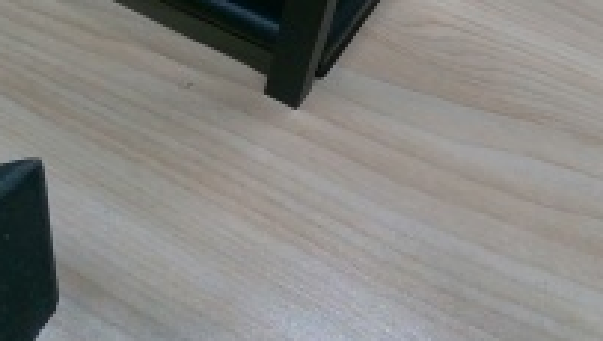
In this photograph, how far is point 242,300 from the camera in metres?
0.18

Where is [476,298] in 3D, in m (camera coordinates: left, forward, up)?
(-0.053, 0.199, -0.039)

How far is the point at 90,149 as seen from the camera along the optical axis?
20.1 cm

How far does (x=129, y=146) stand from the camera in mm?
206

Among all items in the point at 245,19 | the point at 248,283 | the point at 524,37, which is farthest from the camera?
the point at 524,37

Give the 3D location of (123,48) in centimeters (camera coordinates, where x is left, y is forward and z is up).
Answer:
(6.5, 23.5, 4.5)

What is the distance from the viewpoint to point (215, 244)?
189 millimetres

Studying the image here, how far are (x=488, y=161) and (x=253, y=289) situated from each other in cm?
10.6

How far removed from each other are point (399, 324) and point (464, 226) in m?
0.05

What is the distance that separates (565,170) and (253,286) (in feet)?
0.44

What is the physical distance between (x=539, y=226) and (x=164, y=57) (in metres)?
0.15

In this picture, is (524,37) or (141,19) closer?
(141,19)

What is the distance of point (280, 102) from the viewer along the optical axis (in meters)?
0.23

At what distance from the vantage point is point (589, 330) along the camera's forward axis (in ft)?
0.66

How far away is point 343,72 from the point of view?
0.834 ft

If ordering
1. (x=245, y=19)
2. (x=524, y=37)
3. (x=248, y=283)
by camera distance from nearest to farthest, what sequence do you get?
(x=248, y=283) → (x=245, y=19) → (x=524, y=37)

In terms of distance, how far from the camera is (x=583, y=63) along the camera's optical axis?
29.7cm

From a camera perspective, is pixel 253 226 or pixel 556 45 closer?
pixel 253 226

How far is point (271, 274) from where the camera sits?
0.19m

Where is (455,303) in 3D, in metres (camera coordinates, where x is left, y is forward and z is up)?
(-0.046, 0.195, -0.040)

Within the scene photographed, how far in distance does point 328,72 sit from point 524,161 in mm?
82

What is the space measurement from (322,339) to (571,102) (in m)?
0.17

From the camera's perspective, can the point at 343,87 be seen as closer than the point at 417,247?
No
